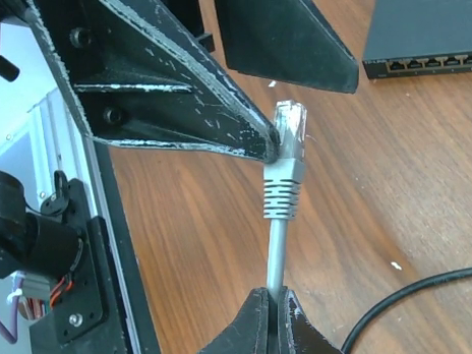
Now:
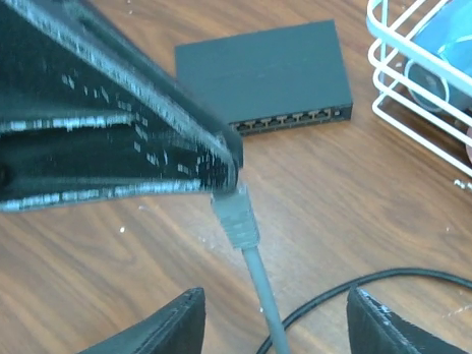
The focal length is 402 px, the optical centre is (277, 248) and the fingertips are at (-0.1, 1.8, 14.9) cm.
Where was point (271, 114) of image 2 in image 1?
[468, 50]
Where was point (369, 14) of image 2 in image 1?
out of view
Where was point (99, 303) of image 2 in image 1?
[250, 216]
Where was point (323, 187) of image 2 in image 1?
out of view
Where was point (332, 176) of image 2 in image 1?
out of view
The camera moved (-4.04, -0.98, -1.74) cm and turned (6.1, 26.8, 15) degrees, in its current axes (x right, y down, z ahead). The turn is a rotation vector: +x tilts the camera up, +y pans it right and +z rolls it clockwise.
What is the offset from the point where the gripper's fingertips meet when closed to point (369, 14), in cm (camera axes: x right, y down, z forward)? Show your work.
In image 1: out of view, so can't triangulate
Depth ~ 26.5 cm
Right of the camera ~ 6.2 cm
Down from the camera ~ -15.6 cm
Offset = (right, down, depth) - fingertips = (6.2, -15.6, 26.5) - (-0.1, 1.8, 14.9) = (6.3, -17.4, 11.6) cm
Would closing now pinch that exact spot? no
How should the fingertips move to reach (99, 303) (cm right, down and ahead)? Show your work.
In image 1: (250, 216)
Lens distortion: small
Corrected for the turn = (250, 216) rotated by (-6.1, -26.8, -15) degrees = (38, 295)
Shift in x = 38 - 99 = -61 px
Pixels from centre = 38 - 277 = -239 px
Depth = (focal length * move right - pixels from centre * move ahead) / shift = (402 * (-4.04) - (-239) * (-1.74)) / (-61) = (-1624.08 - 415.86) / (-61) = -2039.94 / (-61) = 33.4 cm
Right of the camera ~ -15.0 cm
Down from the camera ~ 4.6 cm
Offset = (right, down, depth) - fingertips = (-15.0, 4.6, 33.4) - (-0.1, 1.8, 14.9) = (-14.9, 2.8, 18.5) cm
Would closing now pinch that exact spot? no
